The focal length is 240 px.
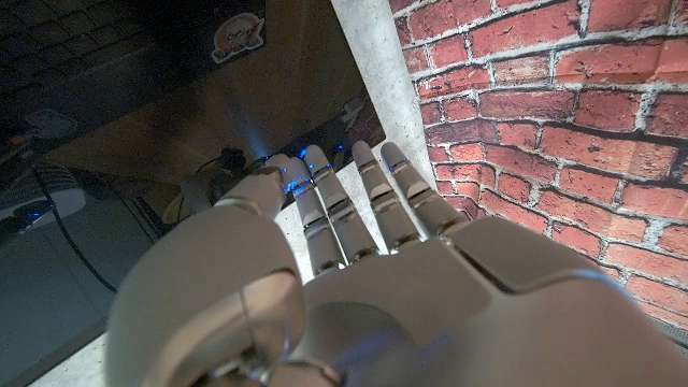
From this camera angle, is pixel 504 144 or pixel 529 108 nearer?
pixel 529 108

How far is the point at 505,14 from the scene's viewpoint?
0.45 meters

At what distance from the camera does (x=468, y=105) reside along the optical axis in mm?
617

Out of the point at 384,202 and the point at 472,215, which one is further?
the point at 472,215

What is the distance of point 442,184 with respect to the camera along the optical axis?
2.802 feet

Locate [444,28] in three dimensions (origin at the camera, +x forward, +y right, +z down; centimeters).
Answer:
(54.0, 23.8, -35.4)

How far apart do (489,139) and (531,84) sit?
16.2cm

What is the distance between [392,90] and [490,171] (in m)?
0.37

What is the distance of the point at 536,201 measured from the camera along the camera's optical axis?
584mm

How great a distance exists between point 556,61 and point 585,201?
0.26 metres

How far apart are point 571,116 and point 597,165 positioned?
94 millimetres

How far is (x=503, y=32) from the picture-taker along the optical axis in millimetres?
469

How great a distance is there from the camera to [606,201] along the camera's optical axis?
1.493ft

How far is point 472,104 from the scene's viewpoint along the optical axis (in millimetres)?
607

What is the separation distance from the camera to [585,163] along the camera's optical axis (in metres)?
0.46

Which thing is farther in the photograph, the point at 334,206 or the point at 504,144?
the point at 504,144

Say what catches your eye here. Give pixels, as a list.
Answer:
- laptop lid (128, 65)

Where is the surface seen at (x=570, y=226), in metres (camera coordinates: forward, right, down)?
(0.537, 0.519, 0.056)
